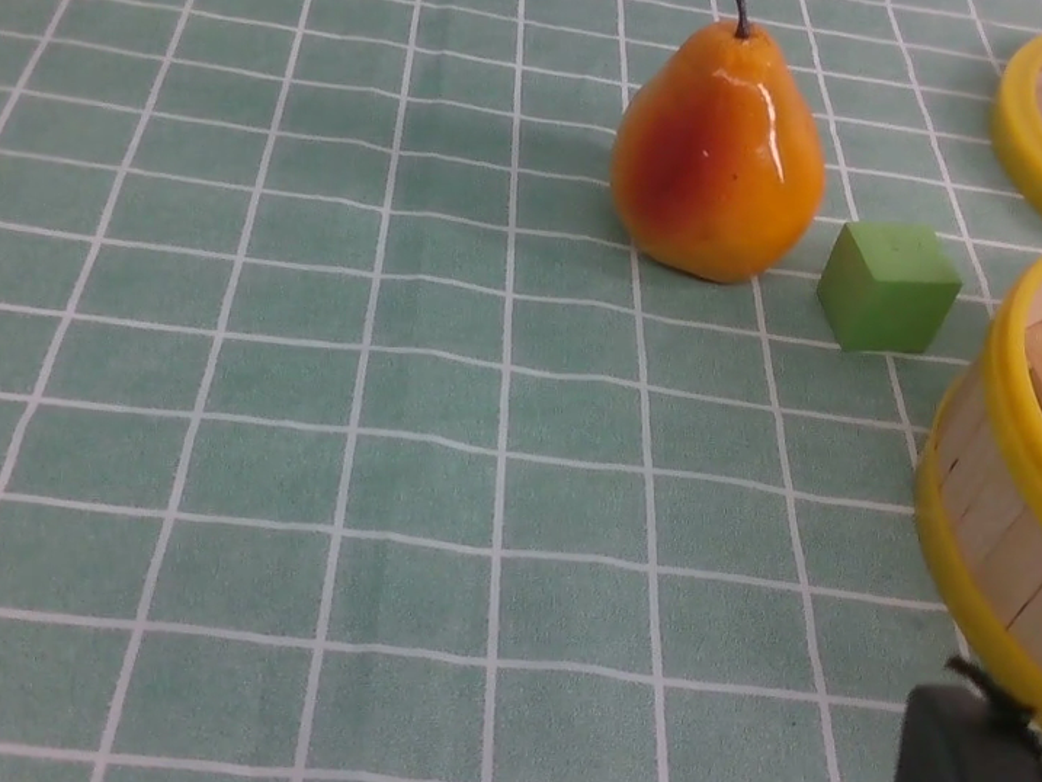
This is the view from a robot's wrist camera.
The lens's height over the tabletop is 0.301 metres.
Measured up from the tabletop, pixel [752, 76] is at 0.080 metres.
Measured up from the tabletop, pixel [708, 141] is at 0.060 metres.
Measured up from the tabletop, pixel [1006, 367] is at 0.063 metres.
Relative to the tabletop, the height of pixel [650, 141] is 0.050 metres.
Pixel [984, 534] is 0.029 metres above the tabletop.
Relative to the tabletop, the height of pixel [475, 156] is 0.000 metres.
